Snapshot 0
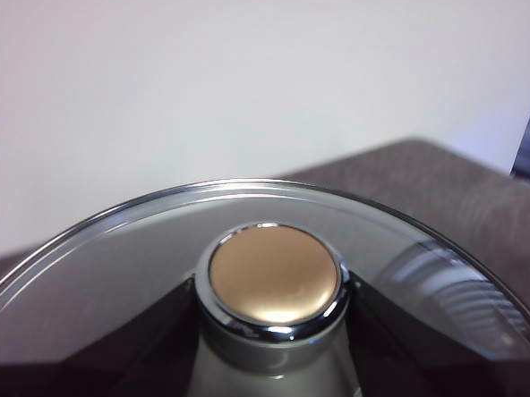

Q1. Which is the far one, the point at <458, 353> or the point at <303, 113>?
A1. The point at <303, 113>.

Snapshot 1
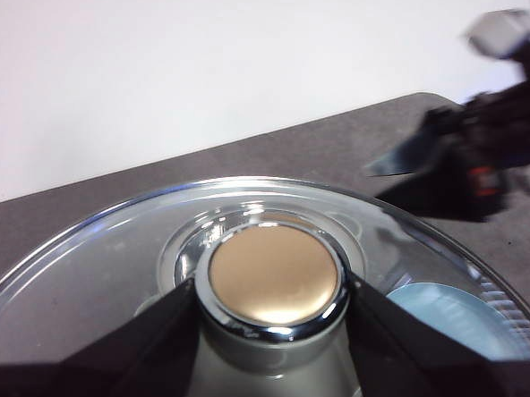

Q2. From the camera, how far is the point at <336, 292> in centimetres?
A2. 10.4 centimetres.

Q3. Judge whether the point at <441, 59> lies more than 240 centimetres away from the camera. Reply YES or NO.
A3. NO.

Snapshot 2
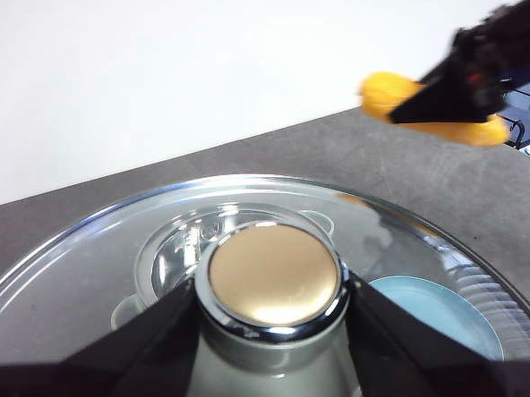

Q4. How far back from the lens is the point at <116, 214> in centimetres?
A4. 18.7 centimetres.

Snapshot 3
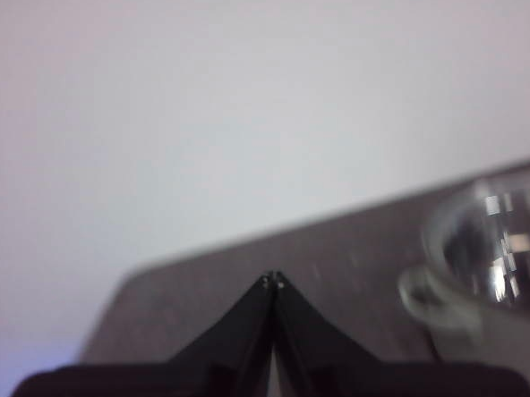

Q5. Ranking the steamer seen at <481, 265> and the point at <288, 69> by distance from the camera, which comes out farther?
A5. The point at <288, 69>.

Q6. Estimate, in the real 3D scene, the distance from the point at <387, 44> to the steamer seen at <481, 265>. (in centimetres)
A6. 47.4 centimetres.

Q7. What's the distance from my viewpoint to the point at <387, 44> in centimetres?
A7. 73.5 centimetres.

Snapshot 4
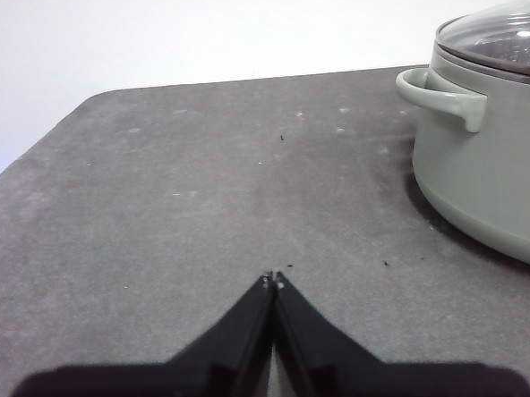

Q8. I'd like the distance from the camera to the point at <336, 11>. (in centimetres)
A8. 71.5 centimetres.

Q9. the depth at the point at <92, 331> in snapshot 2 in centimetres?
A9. 16.0 centimetres.

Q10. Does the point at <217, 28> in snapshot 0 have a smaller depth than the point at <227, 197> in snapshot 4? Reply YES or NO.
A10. NO.

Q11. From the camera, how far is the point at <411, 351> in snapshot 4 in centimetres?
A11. 24.1 centimetres.

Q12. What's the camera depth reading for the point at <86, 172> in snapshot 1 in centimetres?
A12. 82.9 centimetres.

